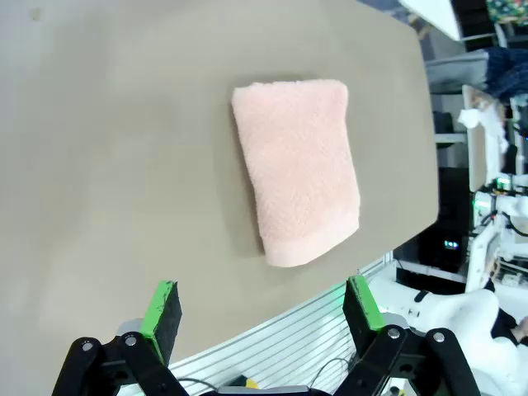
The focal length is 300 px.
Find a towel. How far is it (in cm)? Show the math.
Pixel: (290, 123)
Edges: (288, 82), (308, 261)
Apparent size = sqrt((308 - 288)^2 + (261 - 82)^2) = 180 px
Physical size: about 25.1 cm
Depth = focal length * physical size / apparent size = 300 * 25.1 / 180 = 41.8 cm
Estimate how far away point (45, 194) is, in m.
0.28
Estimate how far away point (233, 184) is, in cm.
41.5
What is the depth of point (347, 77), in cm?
54.0
